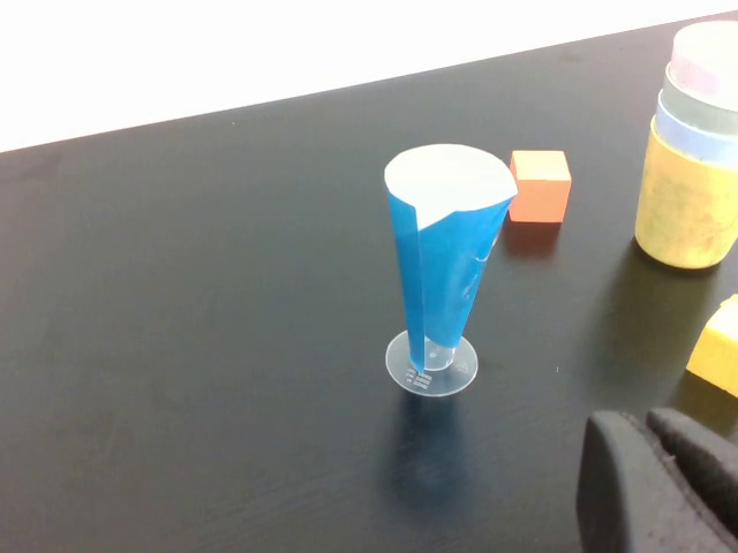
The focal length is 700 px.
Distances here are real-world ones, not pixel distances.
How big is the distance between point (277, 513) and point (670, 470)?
0.26 m

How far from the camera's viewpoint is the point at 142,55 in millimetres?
586

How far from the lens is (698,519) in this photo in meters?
0.08

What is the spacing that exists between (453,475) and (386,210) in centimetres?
23.0

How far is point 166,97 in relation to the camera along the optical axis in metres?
0.61

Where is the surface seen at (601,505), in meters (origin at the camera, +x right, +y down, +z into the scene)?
(0.034, 0.033, 0.104)

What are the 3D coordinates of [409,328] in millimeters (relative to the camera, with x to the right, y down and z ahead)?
(21, 24, 375)

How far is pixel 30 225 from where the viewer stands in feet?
1.62

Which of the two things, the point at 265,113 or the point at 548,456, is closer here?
the point at 548,456

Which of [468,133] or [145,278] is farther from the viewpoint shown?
[468,133]

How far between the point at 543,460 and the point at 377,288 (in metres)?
0.15

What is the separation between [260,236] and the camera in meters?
0.49

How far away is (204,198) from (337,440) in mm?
243

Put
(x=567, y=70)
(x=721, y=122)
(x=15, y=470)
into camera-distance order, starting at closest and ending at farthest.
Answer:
(x=15, y=470), (x=721, y=122), (x=567, y=70)

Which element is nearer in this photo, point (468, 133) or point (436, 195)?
point (436, 195)

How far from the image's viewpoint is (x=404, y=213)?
1.005ft

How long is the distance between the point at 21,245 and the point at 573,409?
0.37 metres

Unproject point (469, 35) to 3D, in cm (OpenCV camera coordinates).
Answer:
(9.9, -24.9, 70.7)

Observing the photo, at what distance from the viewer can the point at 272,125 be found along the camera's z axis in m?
0.61

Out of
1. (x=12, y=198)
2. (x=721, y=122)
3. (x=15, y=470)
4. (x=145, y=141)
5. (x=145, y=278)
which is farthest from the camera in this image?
(x=145, y=141)

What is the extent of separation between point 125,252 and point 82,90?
0.19m

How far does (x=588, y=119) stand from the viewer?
0.63 metres

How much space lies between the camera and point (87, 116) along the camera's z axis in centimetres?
59.6
